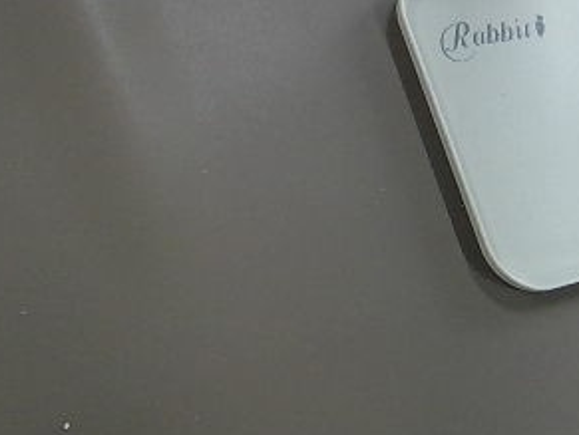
(1) I'd like the distance from the camera to the point at [315, 394].
a) 28.9cm b) 9.9cm c) 49.6cm d) 16.9cm
Solution: c)
(2) I'd like the distance from the camera to the point at [542, 279].
a) 120.8cm b) 258.9cm c) 56.3cm d) 555.1cm
Solution: c)
(3) I'd like the distance from the camera to the point at [64, 424].
a) 28.4cm b) 44.7cm
Solution: b)
(4) I'd like the distance from the camera to the point at [321, 406].
a) 49.4cm b) 22.8cm
Solution: a)
(5) I'd like the distance from the camera to the point at [309, 296].
a) 36.2cm b) 51.3cm
Solution: b)
(6) I'd like the distance from the camera to the point at [42, 211].
a) 113.0cm b) 47.8cm c) 73.5cm d) 31.1cm
Solution: b)
(7) Where along the depth axis is the point at [323, 38], counting from the camera?
a) 57.5cm b) 108.3cm c) 16.2cm d) 30.5cm
Solution: a)
